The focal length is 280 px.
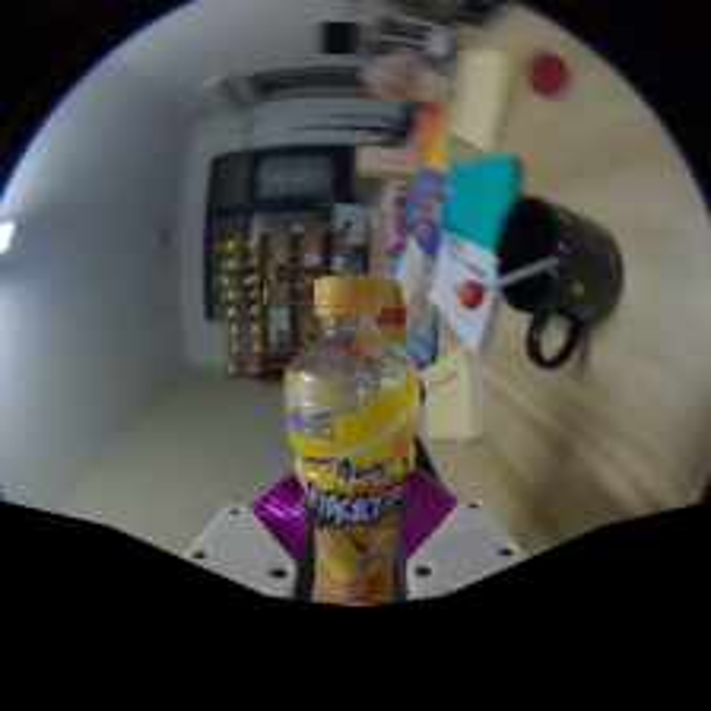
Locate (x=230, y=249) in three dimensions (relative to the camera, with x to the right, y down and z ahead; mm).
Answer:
(-1483, -1241, 2875)

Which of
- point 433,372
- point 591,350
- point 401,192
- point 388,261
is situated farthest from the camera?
point 388,261

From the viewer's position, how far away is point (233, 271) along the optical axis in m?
2.954

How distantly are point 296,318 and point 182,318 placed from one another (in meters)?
1.661

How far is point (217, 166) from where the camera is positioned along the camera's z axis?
269.7 centimetres

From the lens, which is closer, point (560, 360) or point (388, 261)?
point (560, 360)

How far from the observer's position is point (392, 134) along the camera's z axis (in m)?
2.562

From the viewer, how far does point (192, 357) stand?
3.378 meters

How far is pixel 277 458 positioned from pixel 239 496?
49.8cm

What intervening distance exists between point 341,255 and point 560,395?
3.032 meters

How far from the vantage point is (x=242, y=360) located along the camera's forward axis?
10.701ft

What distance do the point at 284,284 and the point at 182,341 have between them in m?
1.665

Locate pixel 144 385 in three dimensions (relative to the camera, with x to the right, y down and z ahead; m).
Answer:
(-2.358, 0.349, 2.408)

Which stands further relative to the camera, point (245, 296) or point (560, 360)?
point (245, 296)

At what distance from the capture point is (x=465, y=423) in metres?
0.371

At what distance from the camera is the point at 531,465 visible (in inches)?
9.04

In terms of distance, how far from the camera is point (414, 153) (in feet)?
1.791

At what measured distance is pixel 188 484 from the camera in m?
1.576

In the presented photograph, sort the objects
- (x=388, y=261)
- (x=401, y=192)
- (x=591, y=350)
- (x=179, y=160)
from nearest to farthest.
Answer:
1. (x=591, y=350)
2. (x=401, y=192)
3. (x=388, y=261)
4. (x=179, y=160)

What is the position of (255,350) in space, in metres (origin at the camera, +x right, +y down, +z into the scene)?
(-1.213, -0.044, 3.216)

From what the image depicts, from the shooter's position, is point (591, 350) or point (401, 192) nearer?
point (591, 350)

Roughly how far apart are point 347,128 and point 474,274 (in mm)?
3651

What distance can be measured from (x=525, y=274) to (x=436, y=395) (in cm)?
33.8
